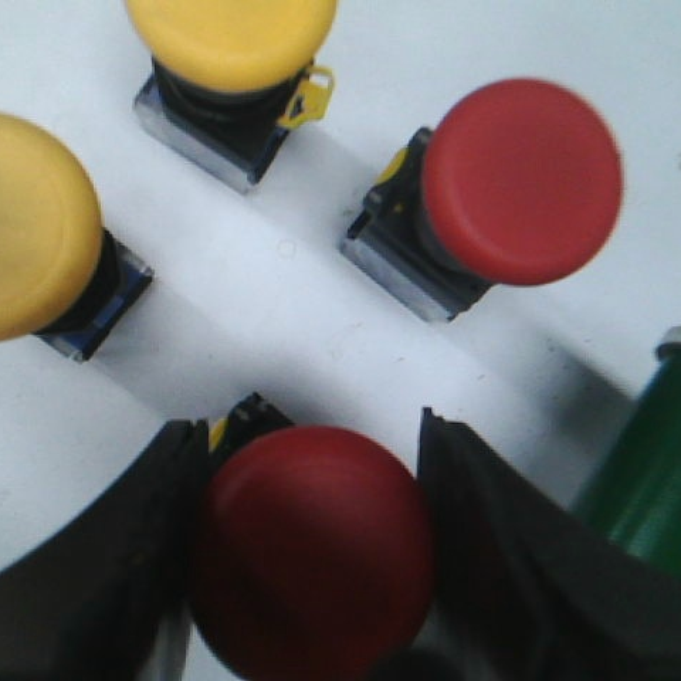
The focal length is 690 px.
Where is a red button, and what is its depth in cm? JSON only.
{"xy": [522, 163], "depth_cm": 12.8}
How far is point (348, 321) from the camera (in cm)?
19.9
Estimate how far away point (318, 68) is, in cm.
16.4
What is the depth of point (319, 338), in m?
0.197
